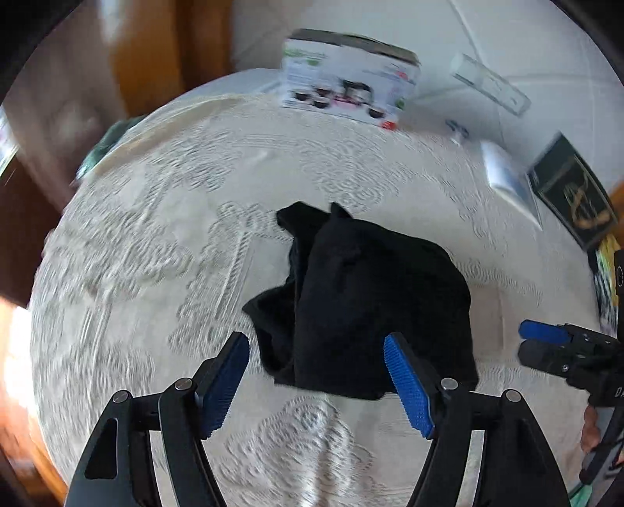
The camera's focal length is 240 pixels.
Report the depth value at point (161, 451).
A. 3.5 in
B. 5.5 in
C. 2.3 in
B. 5.5 in

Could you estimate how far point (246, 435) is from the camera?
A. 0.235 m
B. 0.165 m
B. 0.165 m

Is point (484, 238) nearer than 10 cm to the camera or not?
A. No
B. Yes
A. No

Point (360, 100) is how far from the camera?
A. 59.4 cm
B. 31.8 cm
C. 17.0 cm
B. 31.8 cm

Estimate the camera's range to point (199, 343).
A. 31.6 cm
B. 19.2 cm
B. 19.2 cm

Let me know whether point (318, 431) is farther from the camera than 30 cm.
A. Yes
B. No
B. No

